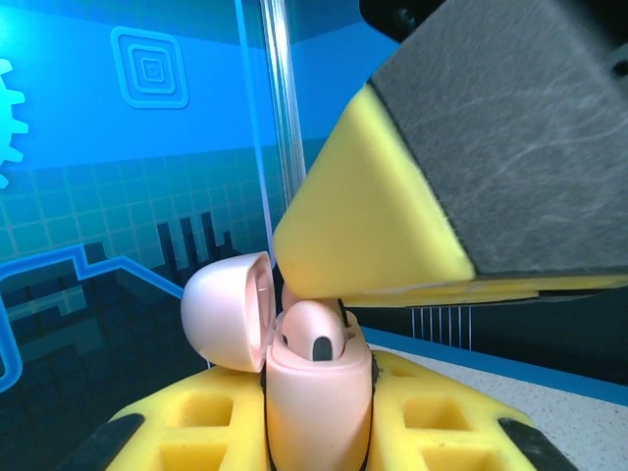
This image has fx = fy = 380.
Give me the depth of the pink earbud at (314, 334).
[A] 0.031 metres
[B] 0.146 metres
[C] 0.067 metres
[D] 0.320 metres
[C]
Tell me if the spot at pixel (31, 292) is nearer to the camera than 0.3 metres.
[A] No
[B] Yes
[A]
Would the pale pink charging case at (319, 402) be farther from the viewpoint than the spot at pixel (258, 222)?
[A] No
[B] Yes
[A]
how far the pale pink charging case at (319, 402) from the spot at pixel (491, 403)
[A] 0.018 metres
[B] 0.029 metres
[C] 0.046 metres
[B]
